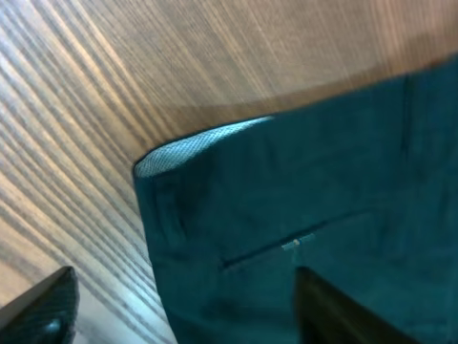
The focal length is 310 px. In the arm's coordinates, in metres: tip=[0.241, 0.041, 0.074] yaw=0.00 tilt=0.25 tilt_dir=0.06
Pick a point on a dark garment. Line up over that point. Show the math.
Dark garment: at (341, 189)
Going straight down, the gripper lands at: (147, 168)
Offset right in the image: about 0.131 m
Offset up in the image: about -0.028 m
Image right, in the arm's axes = (cos(yaw), sin(yaw)) = (cos(0.00), sin(0.00)) = (1.000, 0.000)
Image up, in the arm's axes = (-sin(yaw), cos(yaw)) = (0.000, 1.000)
Move = offset right * image right + offset up * image up = 0.131 * (1.000, 0.000) + (-0.028) * (0.000, 1.000) = (0.131, -0.028) m
Target = tip + move = (0.241, 0.041) + (0.131, -0.028) = (0.372, 0.013) m
Length of the move = sqrt(0.131^2 + (-0.028)^2) = 0.134 m
Lined up to begin with (within 0.02 m)? 0.134 >= 0.02, so no
